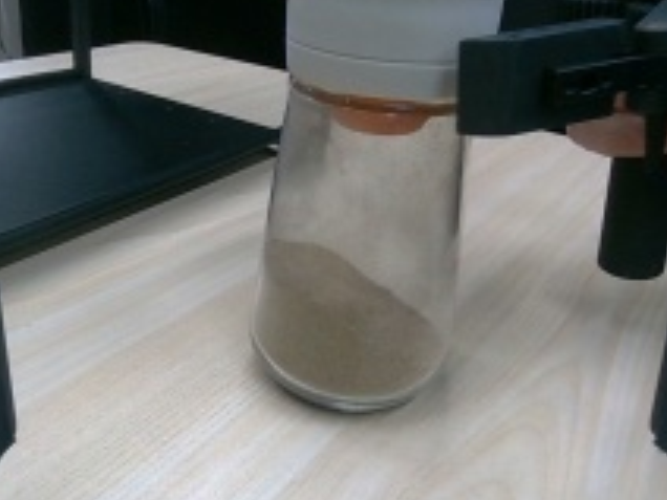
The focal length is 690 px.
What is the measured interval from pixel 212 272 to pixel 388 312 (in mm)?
118

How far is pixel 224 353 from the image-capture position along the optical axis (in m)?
0.245

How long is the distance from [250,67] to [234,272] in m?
0.394

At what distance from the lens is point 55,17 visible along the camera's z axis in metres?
1.312

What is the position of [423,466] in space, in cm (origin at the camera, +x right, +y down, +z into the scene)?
(2.6, 6.5, 20.7)

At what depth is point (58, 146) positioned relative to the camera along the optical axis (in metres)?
0.384

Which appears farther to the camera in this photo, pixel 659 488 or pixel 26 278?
pixel 26 278

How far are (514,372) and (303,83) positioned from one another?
0.459 feet

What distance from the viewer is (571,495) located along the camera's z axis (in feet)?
0.674

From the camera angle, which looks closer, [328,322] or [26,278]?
[328,322]

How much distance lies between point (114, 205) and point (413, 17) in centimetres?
20.9

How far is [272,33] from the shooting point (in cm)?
118.8

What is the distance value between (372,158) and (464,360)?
0.110 meters

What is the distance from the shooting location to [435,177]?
190 mm

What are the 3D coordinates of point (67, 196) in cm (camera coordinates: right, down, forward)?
(-13.1, -2.6, 32.7)

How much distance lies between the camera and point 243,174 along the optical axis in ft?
1.327

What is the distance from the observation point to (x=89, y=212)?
31.0 cm

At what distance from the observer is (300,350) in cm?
21.0

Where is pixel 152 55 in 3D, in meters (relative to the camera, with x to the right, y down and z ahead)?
(-0.178, -0.191, 0.658)

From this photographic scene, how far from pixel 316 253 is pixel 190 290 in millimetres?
102
